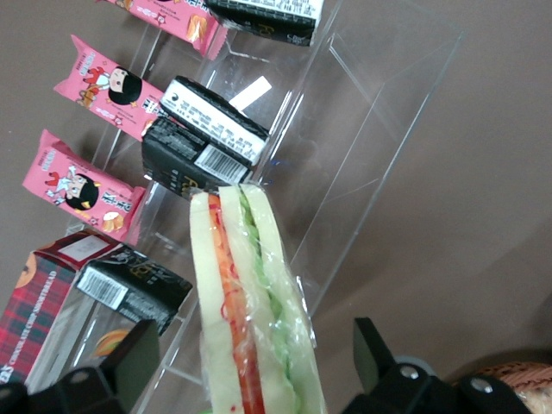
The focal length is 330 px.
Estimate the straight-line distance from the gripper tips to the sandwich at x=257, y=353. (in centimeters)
1.4 cm.

